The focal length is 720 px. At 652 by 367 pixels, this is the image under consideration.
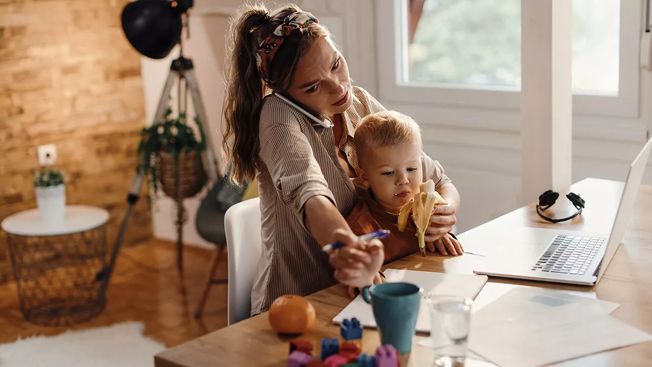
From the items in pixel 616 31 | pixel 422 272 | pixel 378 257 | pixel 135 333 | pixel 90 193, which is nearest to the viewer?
pixel 378 257

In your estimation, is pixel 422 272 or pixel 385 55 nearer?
pixel 422 272

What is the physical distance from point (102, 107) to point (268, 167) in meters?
2.95

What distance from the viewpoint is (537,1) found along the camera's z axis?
1947mm

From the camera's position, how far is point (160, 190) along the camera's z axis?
4.18 metres

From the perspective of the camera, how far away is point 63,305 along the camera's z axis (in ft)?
11.3

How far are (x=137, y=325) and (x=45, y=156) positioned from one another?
4.00 feet

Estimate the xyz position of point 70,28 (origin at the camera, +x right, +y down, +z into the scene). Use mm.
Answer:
(-1390, -842, 3910)

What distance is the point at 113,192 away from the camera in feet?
13.9

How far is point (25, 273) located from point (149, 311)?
917 mm

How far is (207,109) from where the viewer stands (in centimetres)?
402

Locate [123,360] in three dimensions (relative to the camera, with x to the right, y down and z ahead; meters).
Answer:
(-0.79, 0.69, 2.81)

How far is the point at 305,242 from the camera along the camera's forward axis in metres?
1.54

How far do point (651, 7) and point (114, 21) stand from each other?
2.87 metres

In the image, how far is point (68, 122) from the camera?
394cm

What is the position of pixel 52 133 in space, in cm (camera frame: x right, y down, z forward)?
(-148, -27, 388)

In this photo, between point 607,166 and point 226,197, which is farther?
point 226,197

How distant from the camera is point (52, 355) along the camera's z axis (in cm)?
289

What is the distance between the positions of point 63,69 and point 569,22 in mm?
2837

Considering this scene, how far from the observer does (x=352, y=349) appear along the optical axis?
1014 mm

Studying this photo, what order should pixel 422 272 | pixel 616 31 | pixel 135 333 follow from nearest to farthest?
pixel 422 272
pixel 616 31
pixel 135 333

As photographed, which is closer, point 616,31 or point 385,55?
point 616,31

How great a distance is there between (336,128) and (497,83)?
1.48m
